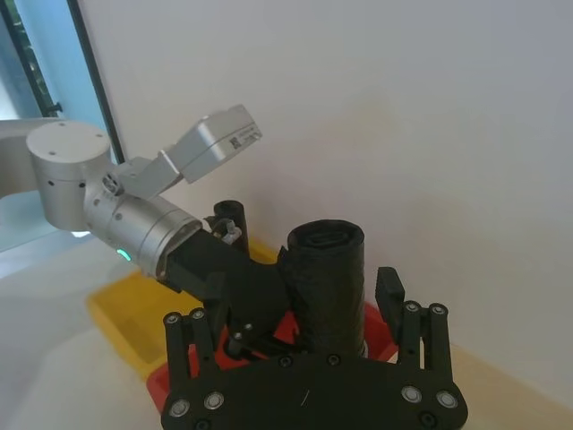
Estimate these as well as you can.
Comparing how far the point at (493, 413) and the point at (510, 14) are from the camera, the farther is the point at (493, 413).
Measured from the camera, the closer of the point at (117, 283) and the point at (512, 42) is the point at (512, 42).
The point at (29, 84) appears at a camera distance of 1434 mm.
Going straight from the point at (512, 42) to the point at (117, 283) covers 518 mm.
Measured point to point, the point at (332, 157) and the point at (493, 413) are 317 mm apart.
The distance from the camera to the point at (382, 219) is 382 mm.
